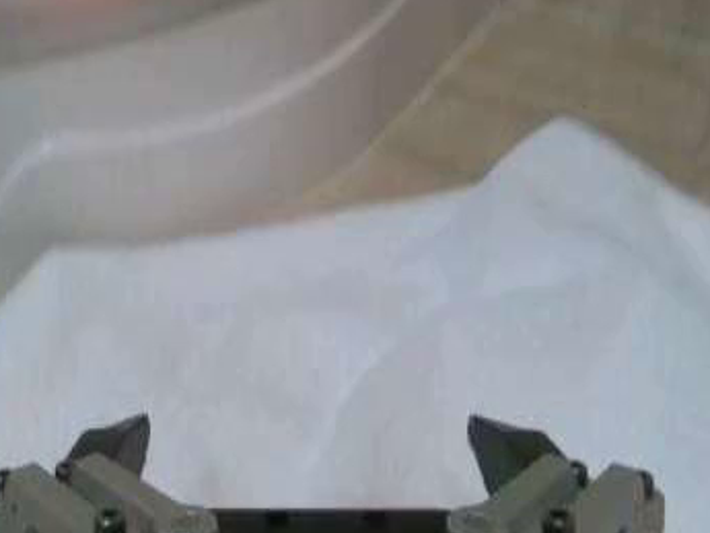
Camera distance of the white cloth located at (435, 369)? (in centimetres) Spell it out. Forty-two centimetres
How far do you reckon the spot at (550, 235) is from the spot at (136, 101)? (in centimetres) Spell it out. Thirty-one centimetres
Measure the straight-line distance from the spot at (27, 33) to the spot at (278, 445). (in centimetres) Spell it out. Twenty-eight centimetres
